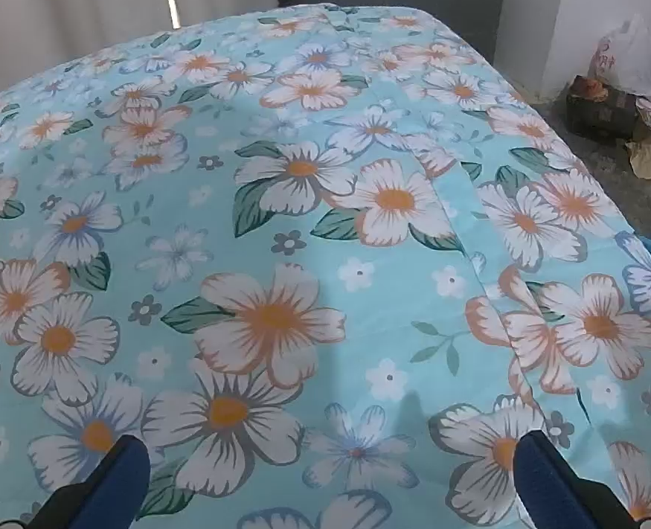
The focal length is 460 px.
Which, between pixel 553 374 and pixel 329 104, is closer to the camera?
pixel 553 374

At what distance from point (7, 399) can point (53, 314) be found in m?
0.05

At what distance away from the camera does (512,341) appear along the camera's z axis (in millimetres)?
203

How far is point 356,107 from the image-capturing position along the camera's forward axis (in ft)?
1.08

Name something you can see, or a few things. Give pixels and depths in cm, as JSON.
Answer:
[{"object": "flowered bedspread", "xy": [286, 317], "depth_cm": 21.5}]

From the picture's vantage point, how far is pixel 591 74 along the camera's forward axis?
1.23 meters

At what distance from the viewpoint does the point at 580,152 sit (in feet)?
3.60

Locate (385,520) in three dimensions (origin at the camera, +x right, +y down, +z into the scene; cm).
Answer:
(2.2, 9.2, 14.6)

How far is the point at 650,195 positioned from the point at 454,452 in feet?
3.90

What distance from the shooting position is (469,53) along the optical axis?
0.42 metres

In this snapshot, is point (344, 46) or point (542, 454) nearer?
point (542, 454)

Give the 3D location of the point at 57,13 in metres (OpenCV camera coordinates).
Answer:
(-0.652, -0.639, 0.859)

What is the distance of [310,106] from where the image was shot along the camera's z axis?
33.5 centimetres

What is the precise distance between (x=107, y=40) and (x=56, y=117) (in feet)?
2.51

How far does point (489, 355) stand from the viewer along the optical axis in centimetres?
19.8

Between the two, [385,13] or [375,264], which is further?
[385,13]

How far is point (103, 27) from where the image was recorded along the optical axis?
3.037 ft

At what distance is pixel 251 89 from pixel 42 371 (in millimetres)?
270
